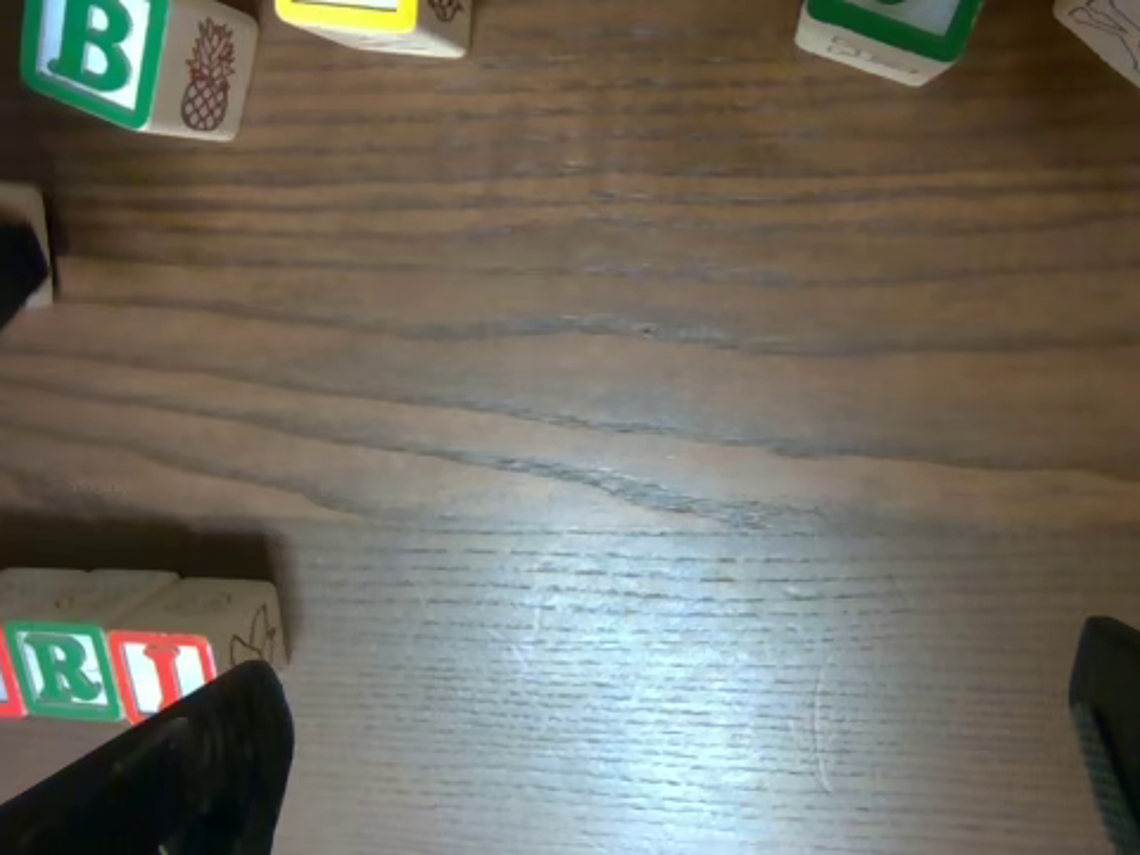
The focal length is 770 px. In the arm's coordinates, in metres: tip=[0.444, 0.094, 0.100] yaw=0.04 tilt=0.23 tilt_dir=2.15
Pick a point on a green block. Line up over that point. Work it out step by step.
Green block: pixel (58, 651)
Going straight down, the gripper lands at: (708, 465)
Error right in the picture ≈ -0.171 m
Error up in the picture ≈ -0.051 m
Picture right, in the arm's axes = (cos(yaw), sin(yaw)) = (cos(0.04), sin(0.04)) = (0.999, 0.040)
Picture up, in the arm's axes = (-sin(yaw), cos(yaw)) = (-0.040, 0.999)
Move = error right * picture right + error up * picture up = -0.171 * (0.999, 0.040) + (-0.051) * (-0.040, 0.999) = (-0.169, -0.058) m
Target = tip + move = (0.444, 0.094) + (-0.169, -0.058) = (0.275, 0.036) m
Length of the move = sqrt((-0.169)^2 + (-0.058)^2) = 0.179 m
Lined up before the move (within 0.02 m)? 0.179 >= 0.02, so no
